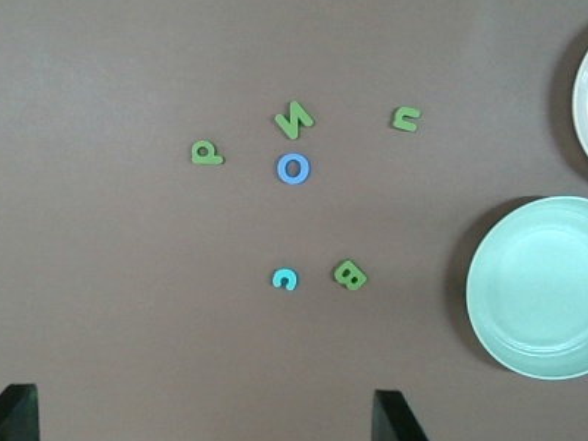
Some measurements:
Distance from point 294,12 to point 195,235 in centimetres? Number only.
25.5
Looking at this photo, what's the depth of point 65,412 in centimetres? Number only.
61.5
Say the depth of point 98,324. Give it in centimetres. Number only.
60.6
